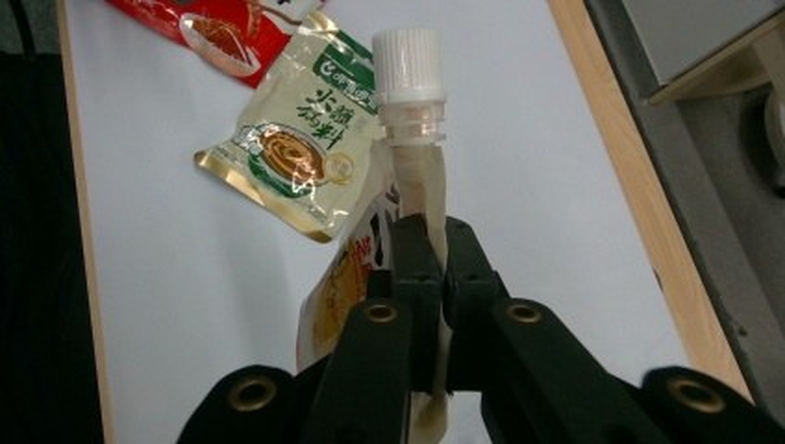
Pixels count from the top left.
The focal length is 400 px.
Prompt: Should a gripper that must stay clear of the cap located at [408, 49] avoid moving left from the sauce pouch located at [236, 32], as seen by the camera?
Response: No

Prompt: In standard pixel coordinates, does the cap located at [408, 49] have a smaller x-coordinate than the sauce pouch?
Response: No

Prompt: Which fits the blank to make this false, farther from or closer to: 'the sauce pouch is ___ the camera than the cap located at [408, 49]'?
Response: Closer to

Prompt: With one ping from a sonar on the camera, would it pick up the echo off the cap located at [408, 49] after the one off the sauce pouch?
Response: No

